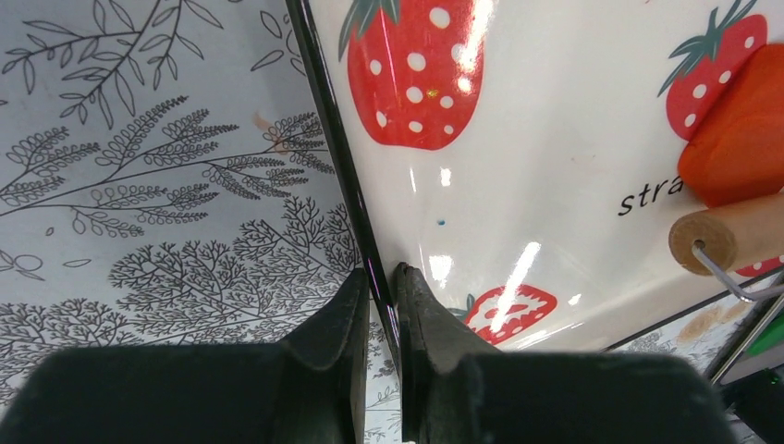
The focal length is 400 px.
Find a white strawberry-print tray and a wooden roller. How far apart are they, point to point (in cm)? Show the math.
White strawberry-print tray: pixel (523, 106), depth ≈ 13.7 cm
Wooden roller: pixel (739, 228), depth ≈ 17.2 cm
Gap across the image ≈ 11.4 cm
Depth gap = 17.2 - 13.7 = 3.5 cm
Straight-line distance = √(gap across the image² + depth gap²) = √(11.4² + 3.5²) = 11.9 cm
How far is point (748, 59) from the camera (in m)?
0.160
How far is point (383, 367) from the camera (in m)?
0.195
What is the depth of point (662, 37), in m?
0.140
